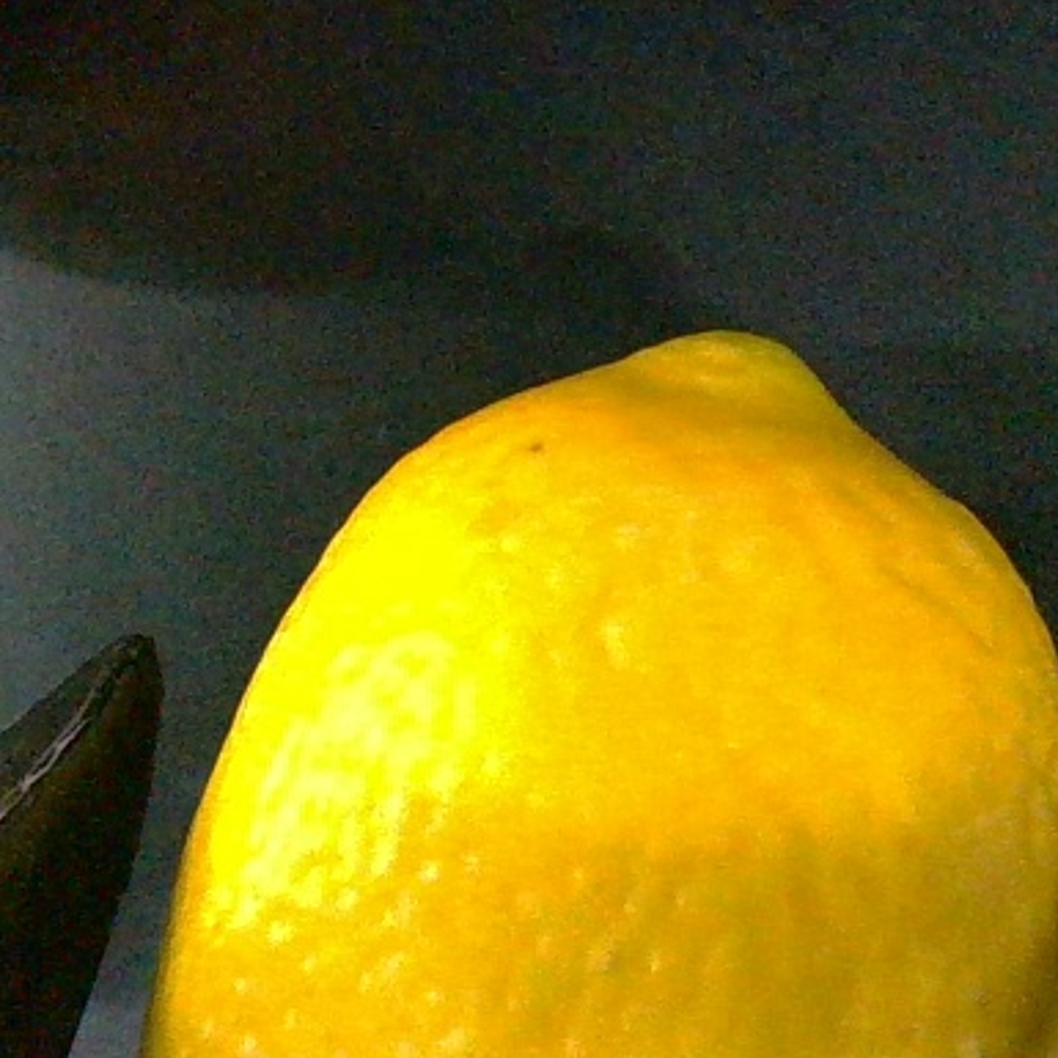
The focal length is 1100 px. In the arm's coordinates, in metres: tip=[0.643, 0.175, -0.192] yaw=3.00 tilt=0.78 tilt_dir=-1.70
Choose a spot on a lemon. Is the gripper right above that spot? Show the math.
Lemon: at (633, 724)
Spot straight below the gripper: (593, 679)
Gap right in the image ≈ 0.000 m
Gap up in the image ≈ -0.004 m
Image right, in the arm's axes = (cos(yaw), sin(yaw)) = (cos(3.00), sin(3.00)) = (-0.990, 0.141)
Image up, in the arm's axes = (-sin(yaw), cos(yaw)) = (-0.141, -0.990)
Move = gap right × image right + gap up × image up = 0.000 × (-0.990, 0.141) + (-0.004) × (-0.141, -0.990) = (0.001, 0.004) m
Goal = tip + move = (0.643, 0.175) + (0.001, 0.004) = (0.644, 0.179) m
Distance to move = √(0.001² + 0.004²) = 0.004 m
Lined up (within 0.02 m)? 0.004 < 0.02, so yes
